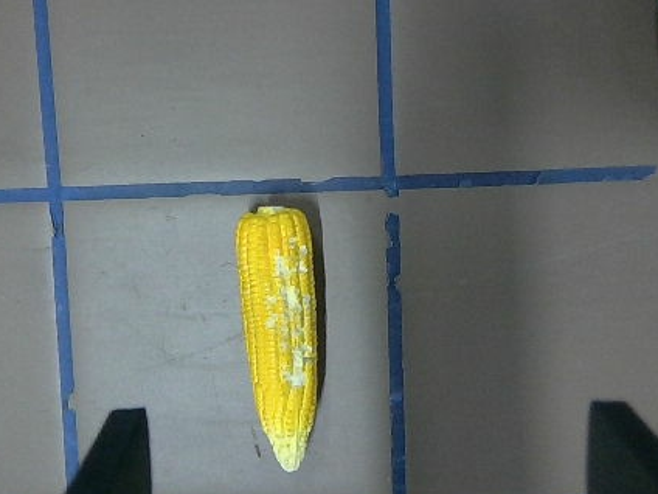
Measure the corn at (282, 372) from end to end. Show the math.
Real size ≈ 18.5 cm
Endpoints: (271, 206), (290, 471)
Size in the image = √((290 - 271)² + (471 - 206)²) = 266 px
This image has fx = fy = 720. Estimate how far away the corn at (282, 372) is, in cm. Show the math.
Distance = focal length × real size / size in the image = 720 × 18.5 / 266 = 50.1 cm
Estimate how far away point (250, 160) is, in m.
0.513
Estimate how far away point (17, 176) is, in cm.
51.9
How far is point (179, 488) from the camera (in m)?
0.537
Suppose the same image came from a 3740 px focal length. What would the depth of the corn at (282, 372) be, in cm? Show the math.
Distance = focal length × real size / size in the image = 3740 × 18.5 / 266 = 260.1 cm
